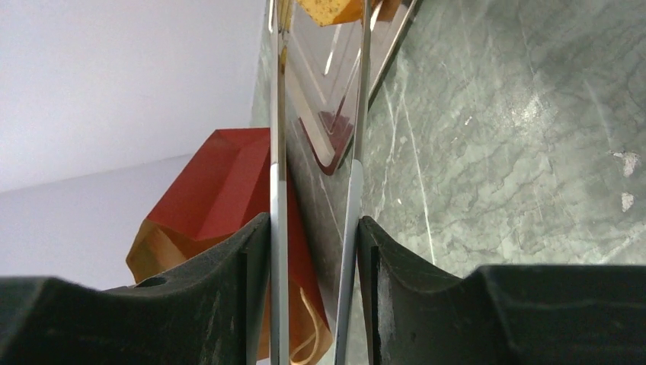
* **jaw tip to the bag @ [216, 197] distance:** 0.317 metres
